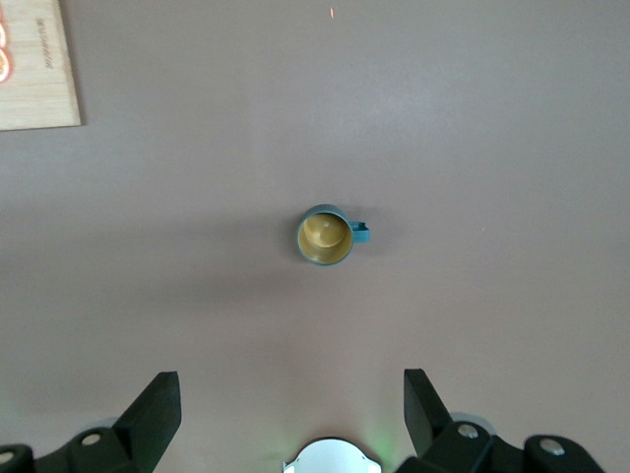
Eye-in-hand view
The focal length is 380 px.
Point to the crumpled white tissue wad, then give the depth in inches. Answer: This image doesn't seem to have a crumpled white tissue wad in it.
Where in the image can you see the cup? Answer: column 326, row 236
